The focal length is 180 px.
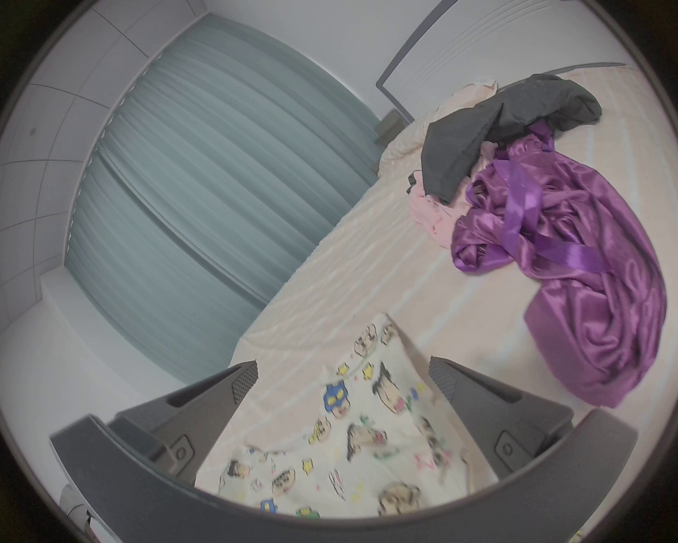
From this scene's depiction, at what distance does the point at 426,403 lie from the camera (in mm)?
141

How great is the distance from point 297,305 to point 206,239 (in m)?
1.070

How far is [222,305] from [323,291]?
124.4 cm

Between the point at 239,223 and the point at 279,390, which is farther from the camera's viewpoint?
the point at 239,223

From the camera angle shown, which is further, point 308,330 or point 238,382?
point 308,330

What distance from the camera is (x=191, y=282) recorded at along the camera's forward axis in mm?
1245

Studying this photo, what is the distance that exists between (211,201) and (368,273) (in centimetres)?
132.9

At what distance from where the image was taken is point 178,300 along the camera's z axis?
125.7cm

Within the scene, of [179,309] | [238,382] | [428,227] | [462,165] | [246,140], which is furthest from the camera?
[179,309]

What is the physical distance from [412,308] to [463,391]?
0.626 ft

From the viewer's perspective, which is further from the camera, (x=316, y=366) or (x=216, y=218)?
(x=216, y=218)

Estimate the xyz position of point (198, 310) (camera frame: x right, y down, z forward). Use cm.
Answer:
(-120.6, 33.7, 131.9)

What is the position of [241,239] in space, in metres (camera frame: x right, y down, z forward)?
(-0.714, -0.238, 1.247)

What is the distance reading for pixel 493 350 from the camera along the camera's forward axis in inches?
4.99

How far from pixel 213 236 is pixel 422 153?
142.7cm

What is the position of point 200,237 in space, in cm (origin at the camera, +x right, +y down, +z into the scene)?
(-104.6, -25.5, 117.3)

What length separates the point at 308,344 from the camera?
1.330 feet

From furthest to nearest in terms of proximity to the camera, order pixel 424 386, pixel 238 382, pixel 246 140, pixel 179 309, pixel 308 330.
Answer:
pixel 179 309 → pixel 246 140 → pixel 308 330 → pixel 424 386 → pixel 238 382

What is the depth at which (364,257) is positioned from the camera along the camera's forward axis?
1.546 ft

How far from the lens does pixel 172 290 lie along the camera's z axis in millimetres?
1222

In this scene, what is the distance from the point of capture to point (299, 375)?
0.347 meters

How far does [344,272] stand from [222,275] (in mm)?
1205

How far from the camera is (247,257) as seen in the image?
129.2 centimetres
